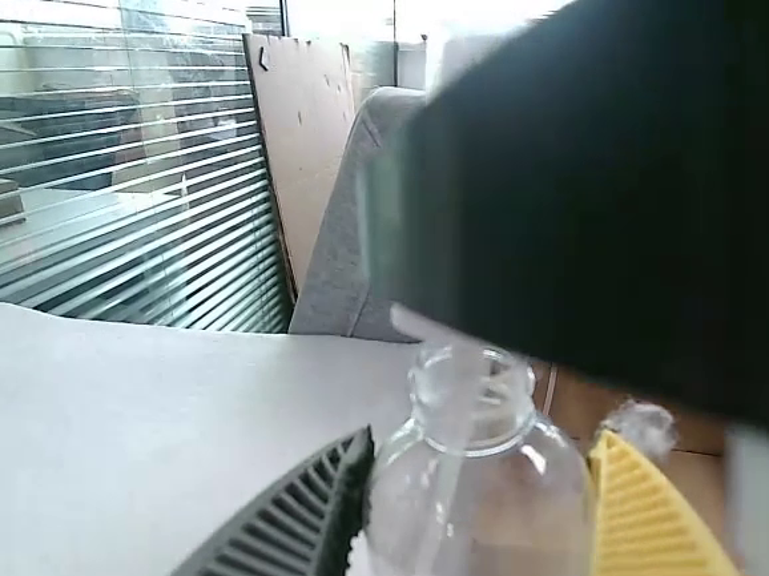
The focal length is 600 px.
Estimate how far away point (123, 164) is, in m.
0.793
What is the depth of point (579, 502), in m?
0.101
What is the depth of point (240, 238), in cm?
105.0
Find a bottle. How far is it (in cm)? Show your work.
Position in the image: (466, 534)
Endpoints: (369, 491), (591, 491)
Size in the image = 591 - 369 = 222 px
Actual size ≈ 3.8 cm
Distance from the camera = focal length * actual size / size in the image = 600 * 3.8 / 222 = 10.3 cm
